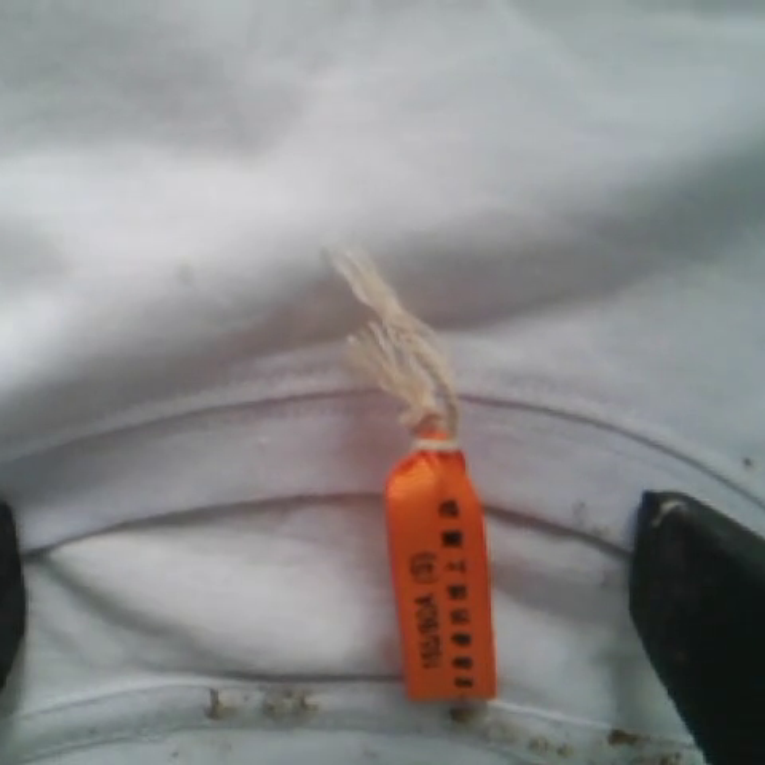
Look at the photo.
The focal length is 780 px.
Input: Before grasping the ribbed collar at (209, 480), what lateral and vertical alignment move is needed? A rough figure will do.
Output: Left 2 cm, up 1 cm
Input: To center the gripper on the orange neck tag at (442, 579), go left or right?
Output: Right
